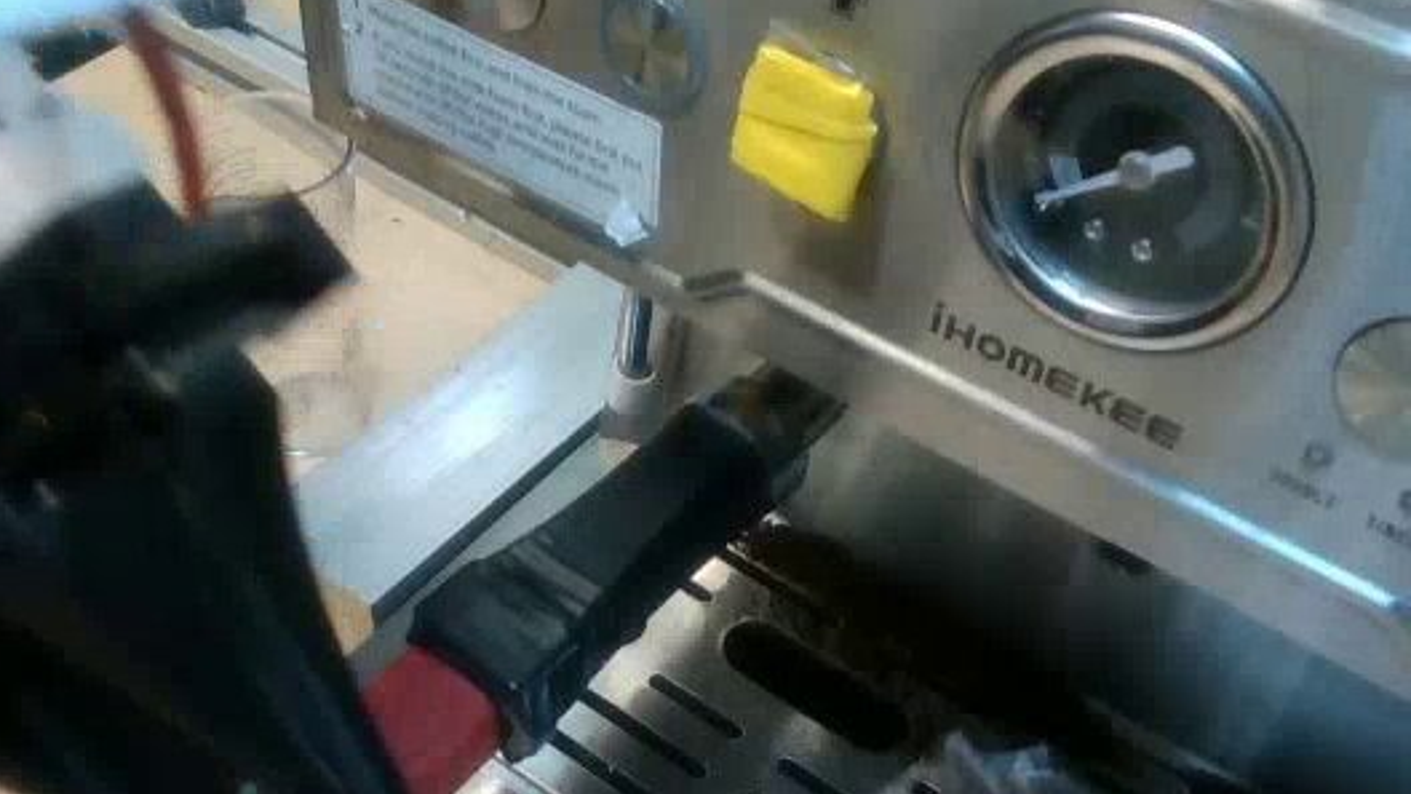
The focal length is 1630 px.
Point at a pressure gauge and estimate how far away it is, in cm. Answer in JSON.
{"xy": [1134, 180], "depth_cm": 21.1}
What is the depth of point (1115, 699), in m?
0.435
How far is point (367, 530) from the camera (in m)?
0.480
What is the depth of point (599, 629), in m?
0.287
